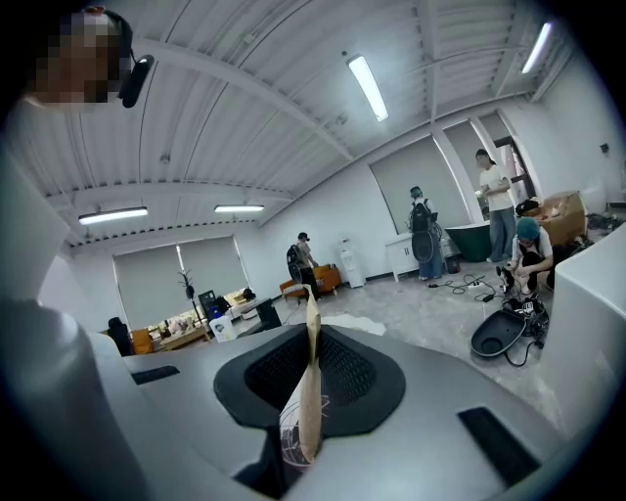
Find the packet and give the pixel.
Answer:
(311, 392)

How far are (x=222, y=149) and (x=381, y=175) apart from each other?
121.31 inches

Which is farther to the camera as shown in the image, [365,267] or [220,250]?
[220,250]

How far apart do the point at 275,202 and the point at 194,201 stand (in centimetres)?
223.5

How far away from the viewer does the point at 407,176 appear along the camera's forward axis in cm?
260.9

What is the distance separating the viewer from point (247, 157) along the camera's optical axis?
6.745 feet

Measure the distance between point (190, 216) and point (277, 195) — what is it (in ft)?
7.36

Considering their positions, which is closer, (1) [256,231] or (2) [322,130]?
(2) [322,130]

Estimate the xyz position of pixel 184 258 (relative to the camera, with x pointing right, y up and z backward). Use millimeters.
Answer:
(-3470, -138, -3207)

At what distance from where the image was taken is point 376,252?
3.21 m

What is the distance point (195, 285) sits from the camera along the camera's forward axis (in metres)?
3.28

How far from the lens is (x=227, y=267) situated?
4066 millimetres

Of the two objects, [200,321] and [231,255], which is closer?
[200,321]

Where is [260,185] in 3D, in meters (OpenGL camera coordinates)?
(-1.196, 1.526, -3.027)

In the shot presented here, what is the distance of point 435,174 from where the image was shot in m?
2.28

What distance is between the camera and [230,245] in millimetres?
4277

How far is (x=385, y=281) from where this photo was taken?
2.87 meters

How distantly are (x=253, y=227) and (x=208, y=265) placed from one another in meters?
1.98
